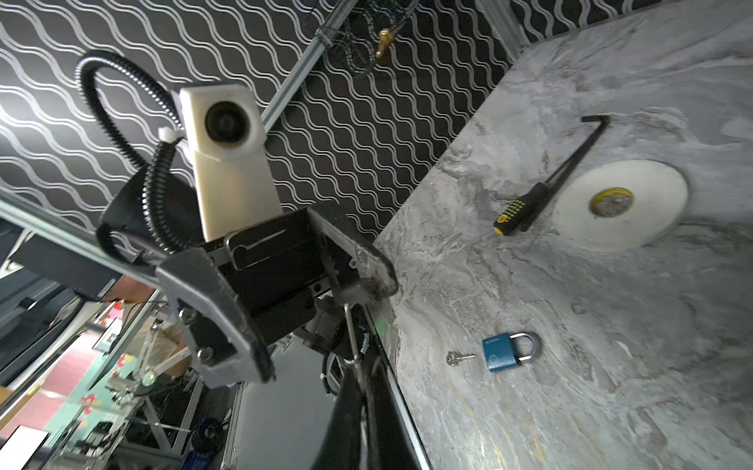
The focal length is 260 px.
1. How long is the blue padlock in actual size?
6.3cm
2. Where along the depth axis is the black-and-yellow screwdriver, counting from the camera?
39.1cm
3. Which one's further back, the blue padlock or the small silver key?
the small silver key
